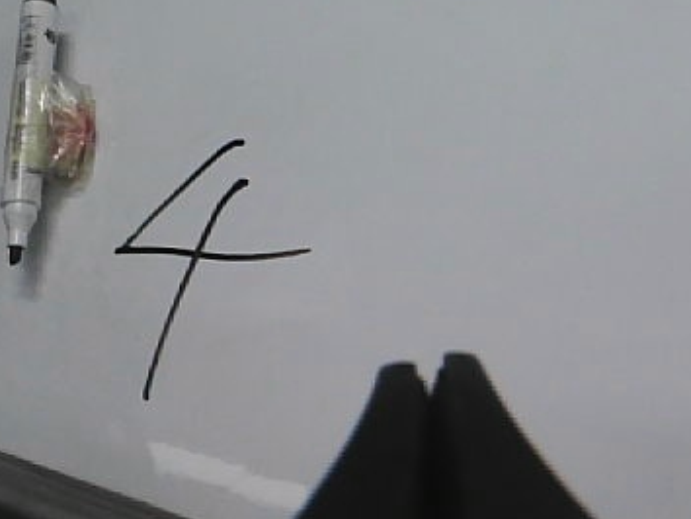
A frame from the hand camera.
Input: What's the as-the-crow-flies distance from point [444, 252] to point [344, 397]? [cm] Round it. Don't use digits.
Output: six centimetres
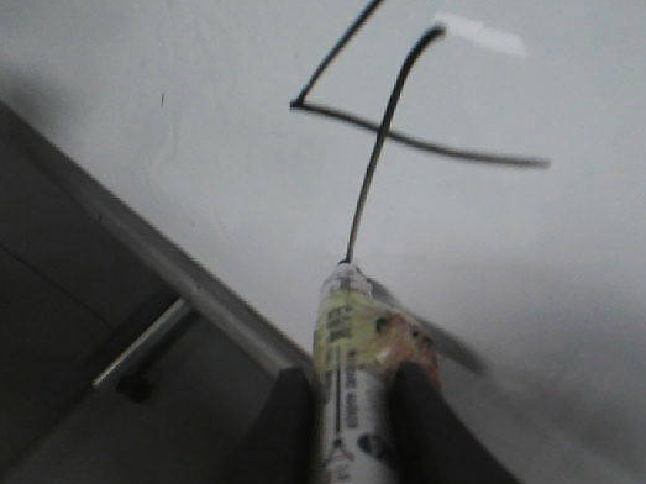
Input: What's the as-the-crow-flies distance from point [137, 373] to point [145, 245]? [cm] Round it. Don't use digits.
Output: one hundred eleven centimetres
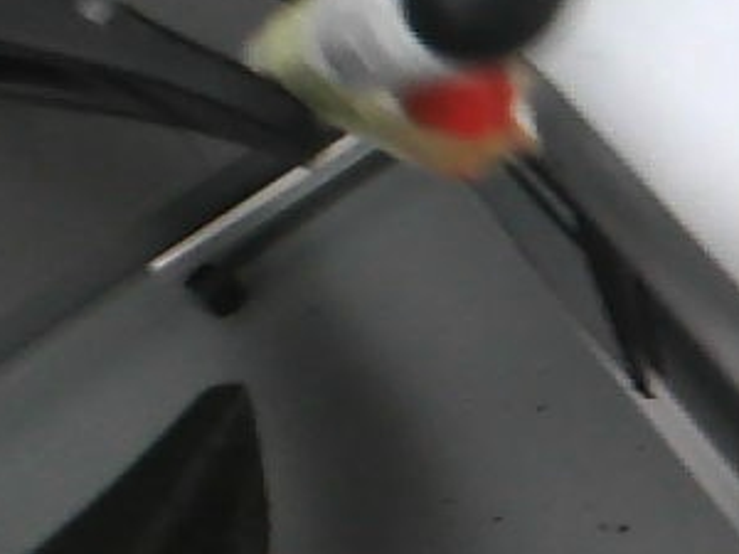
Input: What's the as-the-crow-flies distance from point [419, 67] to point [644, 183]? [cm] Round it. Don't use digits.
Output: nineteen centimetres
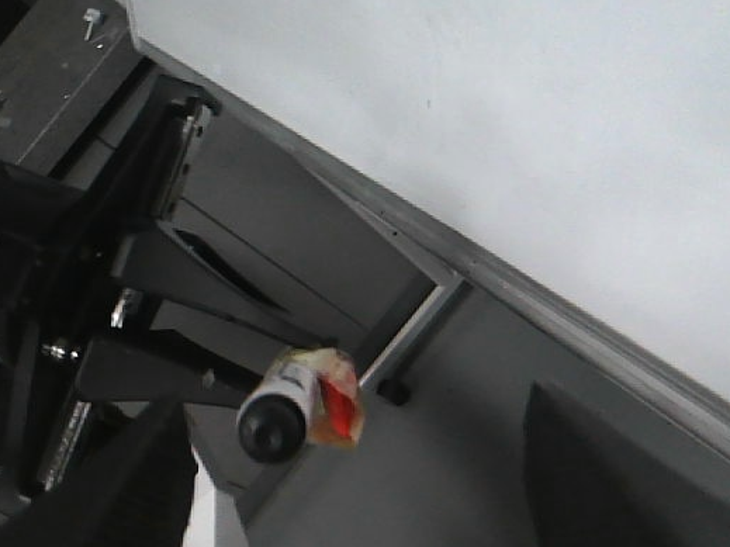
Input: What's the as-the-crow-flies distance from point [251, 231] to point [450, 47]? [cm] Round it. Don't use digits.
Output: ninety centimetres
